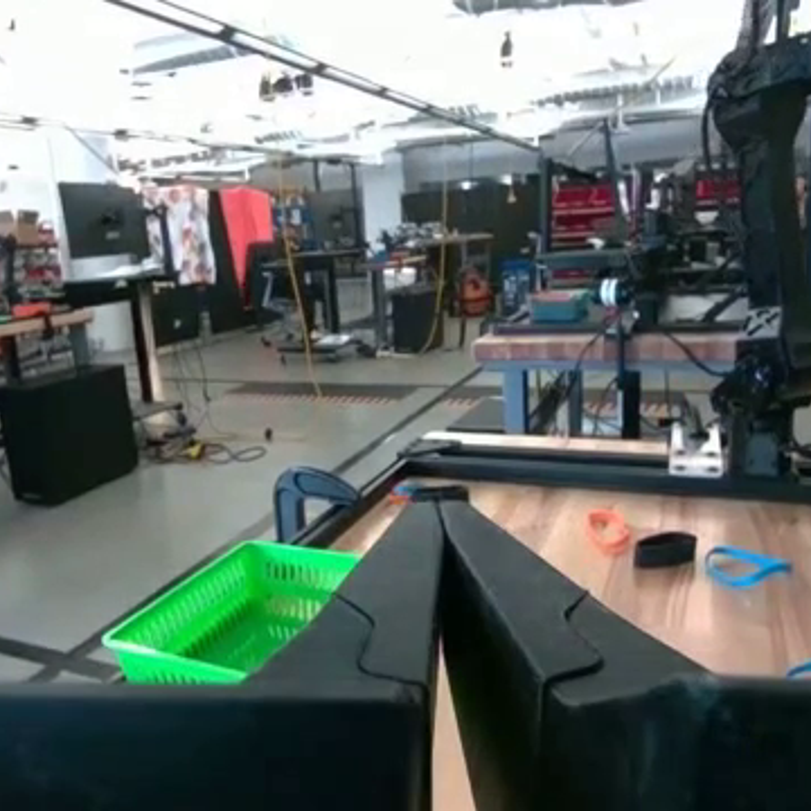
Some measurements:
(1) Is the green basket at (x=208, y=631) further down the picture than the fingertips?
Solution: yes
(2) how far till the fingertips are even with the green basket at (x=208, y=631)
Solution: about 0.318 metres
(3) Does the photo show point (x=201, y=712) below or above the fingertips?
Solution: below
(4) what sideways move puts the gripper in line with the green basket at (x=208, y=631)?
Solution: 0.126 metres to the left
